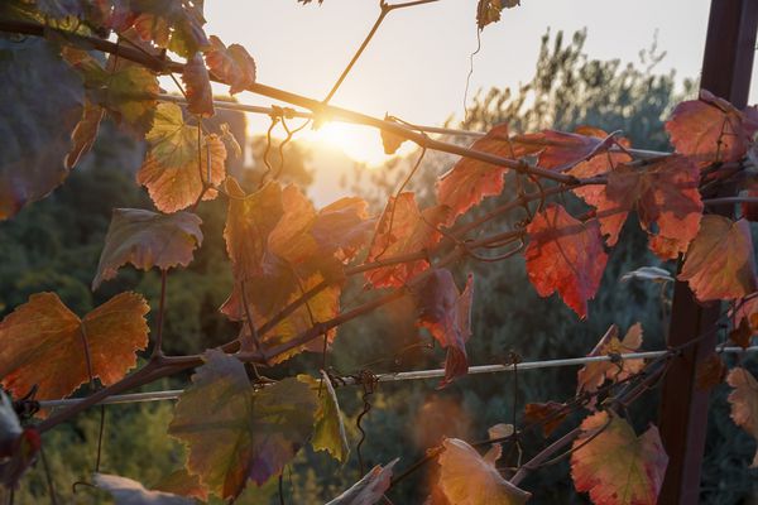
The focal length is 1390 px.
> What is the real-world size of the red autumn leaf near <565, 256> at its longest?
11.1 centimetres
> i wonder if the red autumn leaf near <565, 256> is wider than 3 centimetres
Yep
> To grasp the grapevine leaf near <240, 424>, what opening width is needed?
10.9 centimetres
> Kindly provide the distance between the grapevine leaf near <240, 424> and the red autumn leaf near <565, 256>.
40.4 centimetres
